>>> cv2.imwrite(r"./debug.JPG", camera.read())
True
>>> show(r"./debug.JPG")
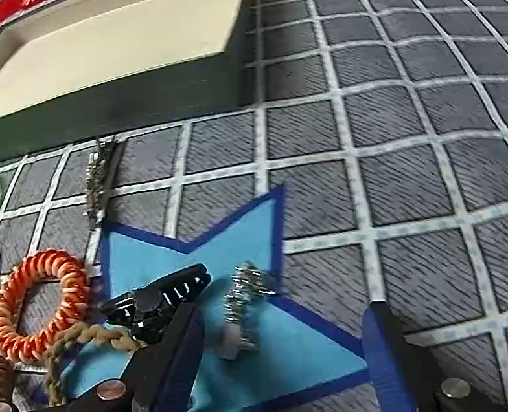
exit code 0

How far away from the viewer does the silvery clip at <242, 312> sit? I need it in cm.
about 13 centimetres

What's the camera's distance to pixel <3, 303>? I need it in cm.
about 15 centimetres

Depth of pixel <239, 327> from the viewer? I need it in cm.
about 13 centimetres

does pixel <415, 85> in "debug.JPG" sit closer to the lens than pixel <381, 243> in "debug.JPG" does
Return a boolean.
false

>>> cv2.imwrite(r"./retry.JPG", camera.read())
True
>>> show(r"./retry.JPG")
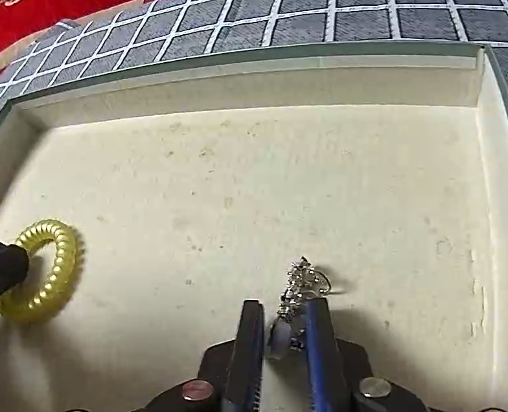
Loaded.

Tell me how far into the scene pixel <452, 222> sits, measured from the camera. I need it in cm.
about 13 centimetres

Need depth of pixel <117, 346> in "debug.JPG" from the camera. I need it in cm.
about 12 centimetres

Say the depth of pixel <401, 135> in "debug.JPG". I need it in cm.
about 17 centimetres

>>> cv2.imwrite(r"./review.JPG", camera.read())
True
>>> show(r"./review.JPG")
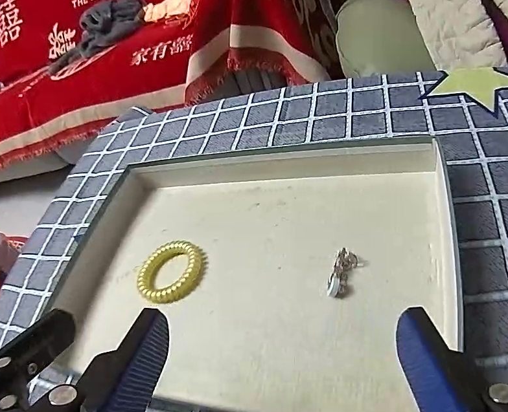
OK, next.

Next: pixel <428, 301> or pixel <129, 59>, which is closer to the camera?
pixel <428, 301>

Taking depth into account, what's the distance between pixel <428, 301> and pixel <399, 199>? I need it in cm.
about 9 centimetres

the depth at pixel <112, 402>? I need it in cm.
about 8 centimetres

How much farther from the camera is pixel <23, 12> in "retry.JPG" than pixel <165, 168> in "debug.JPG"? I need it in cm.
74 centimetres

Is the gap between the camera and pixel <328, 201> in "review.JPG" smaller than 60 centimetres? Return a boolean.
true

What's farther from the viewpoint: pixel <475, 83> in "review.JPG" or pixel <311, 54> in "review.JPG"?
pixel <311, 54> in "review.JPG"

